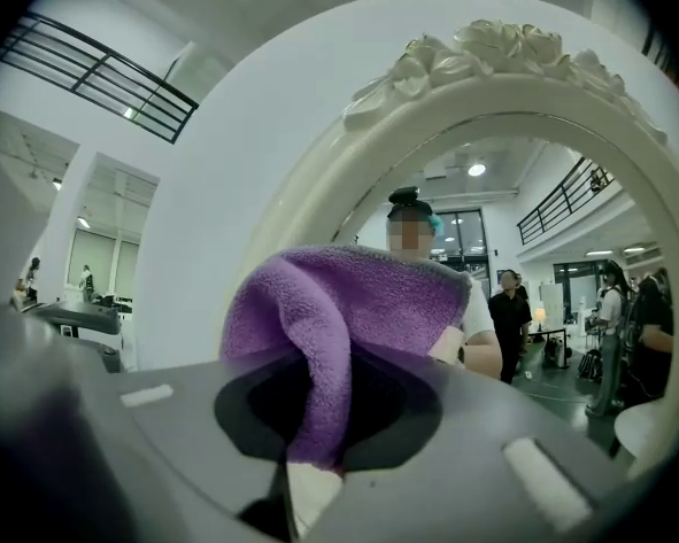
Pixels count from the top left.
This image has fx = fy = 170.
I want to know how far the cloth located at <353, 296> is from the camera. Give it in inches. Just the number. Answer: 3.9
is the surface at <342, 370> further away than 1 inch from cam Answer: Yes
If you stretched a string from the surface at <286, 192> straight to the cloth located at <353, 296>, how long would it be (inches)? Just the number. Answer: 3.2
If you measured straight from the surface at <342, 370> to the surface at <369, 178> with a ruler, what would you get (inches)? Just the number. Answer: 4.5
